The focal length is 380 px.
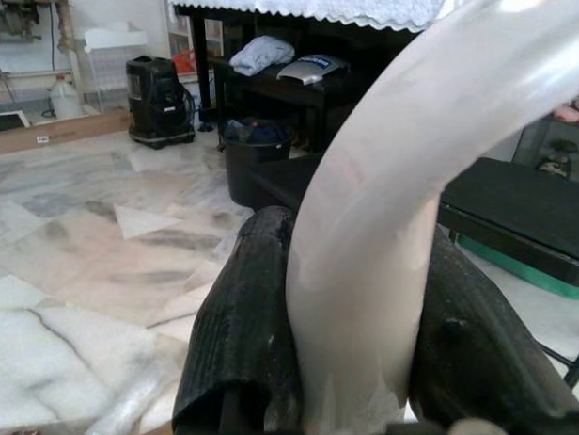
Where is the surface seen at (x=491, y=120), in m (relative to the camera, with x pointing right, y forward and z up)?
(0.032, 0.061, 0.016)

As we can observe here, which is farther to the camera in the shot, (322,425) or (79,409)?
(79,409)

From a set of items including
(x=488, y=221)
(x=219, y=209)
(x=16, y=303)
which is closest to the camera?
(x=488, y=221)

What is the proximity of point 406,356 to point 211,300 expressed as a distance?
0.033m

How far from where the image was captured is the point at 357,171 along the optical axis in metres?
0.070

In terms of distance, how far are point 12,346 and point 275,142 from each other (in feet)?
2.797

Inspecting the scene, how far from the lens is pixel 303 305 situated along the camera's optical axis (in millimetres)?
59

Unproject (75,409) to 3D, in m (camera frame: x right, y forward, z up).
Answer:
(-0.410, 0.733, -0.367)

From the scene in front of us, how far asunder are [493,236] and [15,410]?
0.922 metres

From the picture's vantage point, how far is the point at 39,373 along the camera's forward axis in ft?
2.586

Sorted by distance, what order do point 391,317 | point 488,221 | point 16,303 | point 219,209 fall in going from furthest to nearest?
point 219,209 → point 16,303 → point 488,221 → point 391,317

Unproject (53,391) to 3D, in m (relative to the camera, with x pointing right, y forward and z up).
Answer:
(-0.469, 0.759, -0.344)

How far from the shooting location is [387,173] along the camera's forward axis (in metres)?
0.066

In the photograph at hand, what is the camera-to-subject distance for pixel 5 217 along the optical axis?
48.15 inches

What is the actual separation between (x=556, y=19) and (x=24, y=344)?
41.20 inches

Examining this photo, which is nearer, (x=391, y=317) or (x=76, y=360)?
(x=391, y=317)

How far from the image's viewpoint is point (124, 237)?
115.5 cm

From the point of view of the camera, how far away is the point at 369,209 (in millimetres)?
68

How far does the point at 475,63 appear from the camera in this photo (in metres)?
0.060

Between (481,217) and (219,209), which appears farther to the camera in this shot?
(219,209)

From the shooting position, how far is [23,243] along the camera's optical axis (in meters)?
1.120

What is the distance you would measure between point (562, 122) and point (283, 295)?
1.454m

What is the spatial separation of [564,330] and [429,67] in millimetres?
1086
